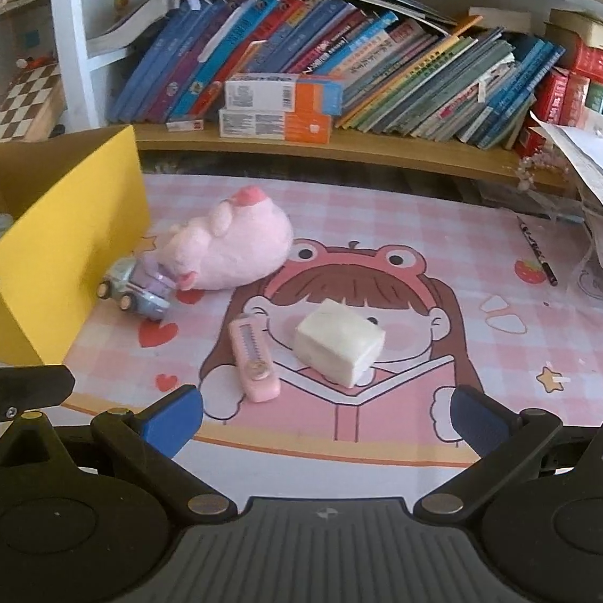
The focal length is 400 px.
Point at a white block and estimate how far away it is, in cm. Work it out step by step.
Pixel: (341, 347)
Endpoints: (303, 318), (372, 365)
Size in the image = sqrt((372 - 303)**2 + (365 - 318)**2) = 83 px
True size ~ 5.8 cm
Depth = focal length * true size / size in the image = 400 * 5.8 / 83 = 28.0 cm
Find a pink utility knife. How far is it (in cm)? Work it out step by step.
Pixel: (255, 366)
Endpoints: (235, 363), (271, 355)
Size in the image = sqrt((271 - 235)**2 + (363 - 355)**2) = 37 px
True size ~ 2.6 cm
Depth = focal length * true size / size in the image = 400 * 2.6 / 37 = 28.1 cm
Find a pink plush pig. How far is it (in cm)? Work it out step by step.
Pixel: (226, 246)
Endpoints: (206, 215), (245, 284)
Size in the image = sqrt((245 - 206)**2 + (284 - 215)**2) = 79 px
True size ~ 6.5 cm
Depth = focal length * true size / size in the image = 400 * 6.5 / 79 = 32.9 cm
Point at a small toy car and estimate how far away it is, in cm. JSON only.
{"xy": [136, 291], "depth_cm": 27.4}
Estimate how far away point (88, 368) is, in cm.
26.9
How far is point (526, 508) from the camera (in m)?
0.050
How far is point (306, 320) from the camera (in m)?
0.279
